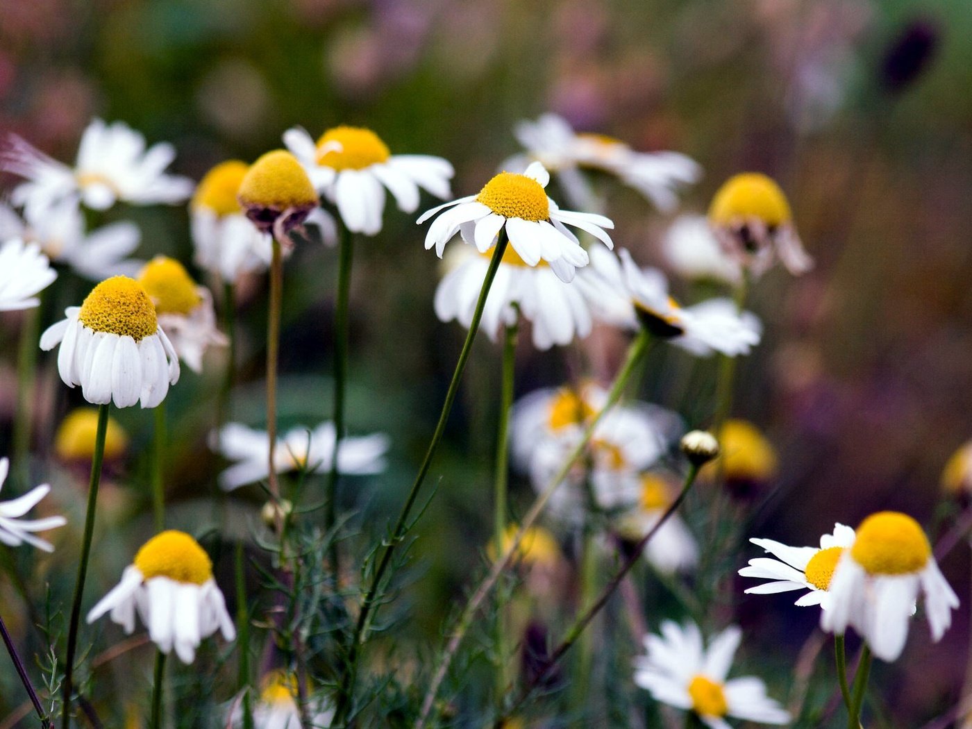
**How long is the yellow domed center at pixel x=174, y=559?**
about 1.2 cm

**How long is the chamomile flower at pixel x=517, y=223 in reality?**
about 2.9 cm

